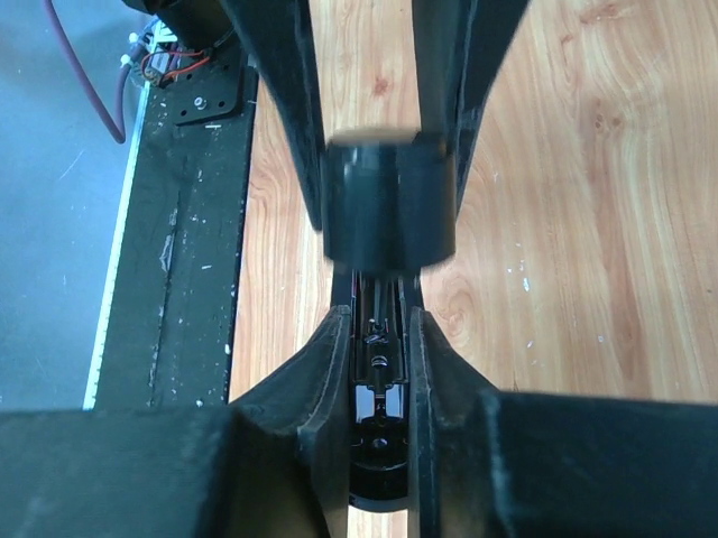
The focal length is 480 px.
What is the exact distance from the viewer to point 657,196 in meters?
0.29

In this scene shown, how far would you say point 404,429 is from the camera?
0.376 feet

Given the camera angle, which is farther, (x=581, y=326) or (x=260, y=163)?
(x=260, y=163)

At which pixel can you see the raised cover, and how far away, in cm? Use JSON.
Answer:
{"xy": [388, 202], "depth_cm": 8.8}

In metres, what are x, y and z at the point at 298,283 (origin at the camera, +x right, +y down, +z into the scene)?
(-0.044, 0.010, 0.359)

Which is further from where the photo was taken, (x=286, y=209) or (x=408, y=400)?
(x=286, y=209)

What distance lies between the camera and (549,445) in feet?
0.10

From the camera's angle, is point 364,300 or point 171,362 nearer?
point 364,300

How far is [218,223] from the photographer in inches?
15.71

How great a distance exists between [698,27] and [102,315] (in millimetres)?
496

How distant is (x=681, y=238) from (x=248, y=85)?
1.186 ft

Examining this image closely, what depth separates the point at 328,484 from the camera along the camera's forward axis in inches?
2.73

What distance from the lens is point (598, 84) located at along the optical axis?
0.32 meters

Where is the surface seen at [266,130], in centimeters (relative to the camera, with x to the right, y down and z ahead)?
(-7.9, -11.9, 41.5)

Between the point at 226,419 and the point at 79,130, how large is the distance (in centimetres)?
56.2

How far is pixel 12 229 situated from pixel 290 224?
0.31 meters

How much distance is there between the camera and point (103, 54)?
526 mm

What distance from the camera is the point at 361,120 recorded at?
1.256 ft
